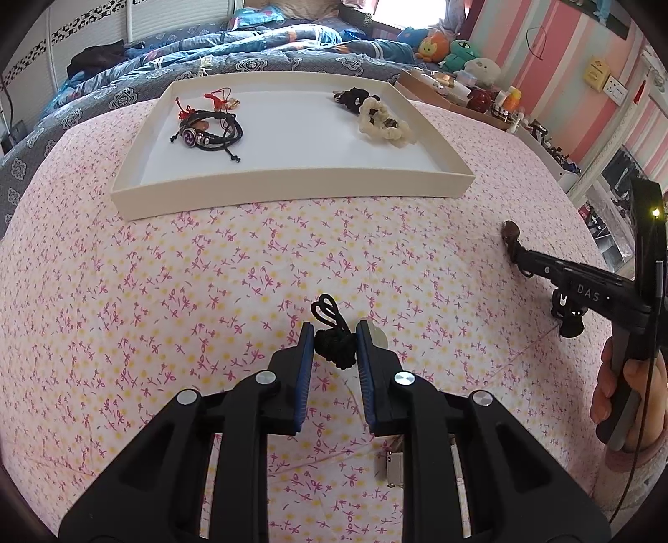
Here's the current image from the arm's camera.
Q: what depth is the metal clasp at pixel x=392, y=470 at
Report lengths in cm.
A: 10.6
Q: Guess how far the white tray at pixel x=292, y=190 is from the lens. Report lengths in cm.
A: 19.1
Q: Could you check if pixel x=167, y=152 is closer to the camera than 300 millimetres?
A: yes
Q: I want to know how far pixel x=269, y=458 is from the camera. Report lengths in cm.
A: 10.8
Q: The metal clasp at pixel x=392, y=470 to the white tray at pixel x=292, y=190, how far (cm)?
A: 20.0
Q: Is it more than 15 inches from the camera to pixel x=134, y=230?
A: no
